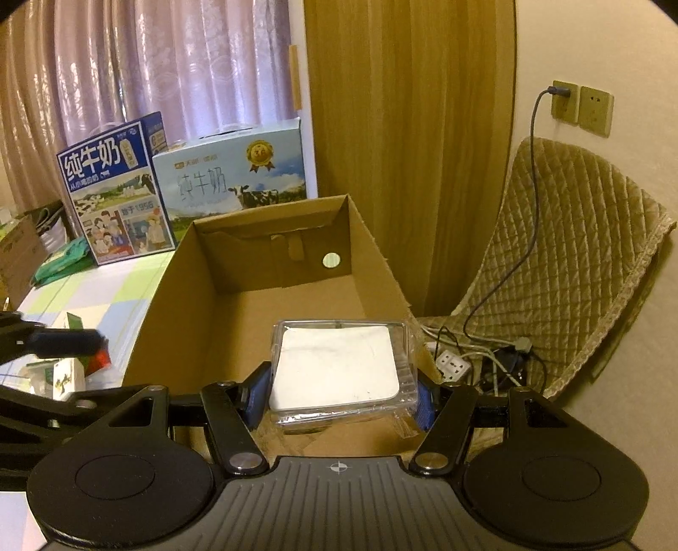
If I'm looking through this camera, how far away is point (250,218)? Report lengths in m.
about 0.39 m
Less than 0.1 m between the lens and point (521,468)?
yes
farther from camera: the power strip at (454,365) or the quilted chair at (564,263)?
the power strip
